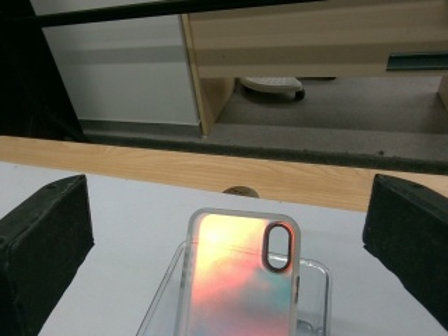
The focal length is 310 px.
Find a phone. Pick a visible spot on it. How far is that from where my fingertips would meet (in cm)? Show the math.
Where the fingertips would meet: at (223, 185), depth ≈ 11.2 cm
Phone: at (240, 276), depth ≈ 19.1 cm
Ahead = object depth - fingertip depth = 19.1 - 11.2 = 7.9 cm
Right of the fingertips ≈ 1.7 cm
Down from the fingertips ≈ 6.2 cm
Total distance = sqrt(ahead^2 + right^2 + down^2) = sqrt(7.9^2 + 1.7^2 + 6.2^2) = 10.2 cm
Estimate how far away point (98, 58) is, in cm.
153.0
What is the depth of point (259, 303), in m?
0.182
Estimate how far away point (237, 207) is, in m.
0.333
